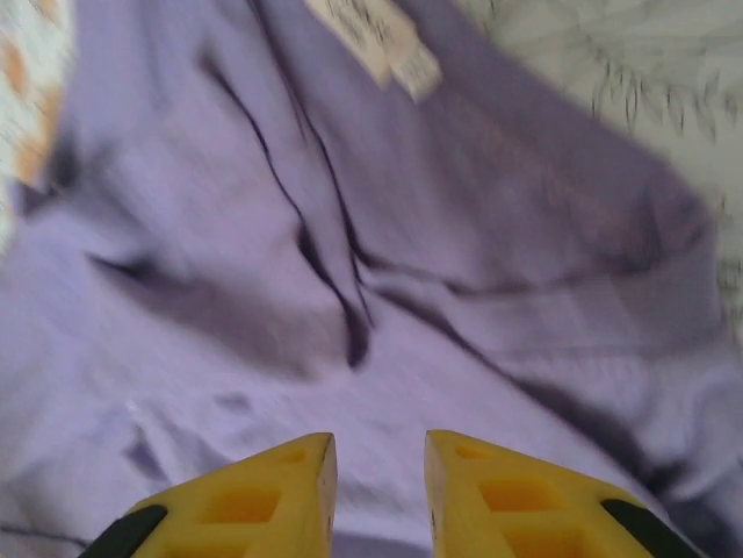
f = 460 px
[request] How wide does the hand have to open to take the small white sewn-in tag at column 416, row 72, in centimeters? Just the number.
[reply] 1.1
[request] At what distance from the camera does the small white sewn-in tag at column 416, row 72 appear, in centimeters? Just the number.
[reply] 12.3
